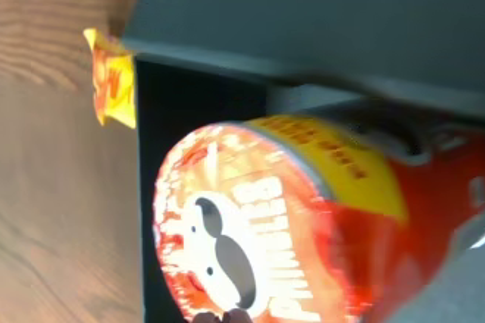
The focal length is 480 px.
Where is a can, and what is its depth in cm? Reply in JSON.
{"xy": [322, 203], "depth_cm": 10.0}
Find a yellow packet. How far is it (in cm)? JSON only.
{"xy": [119, 104], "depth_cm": 27.7}
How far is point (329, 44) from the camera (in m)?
0.110
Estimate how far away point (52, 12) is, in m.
0.386
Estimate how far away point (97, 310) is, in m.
0.459
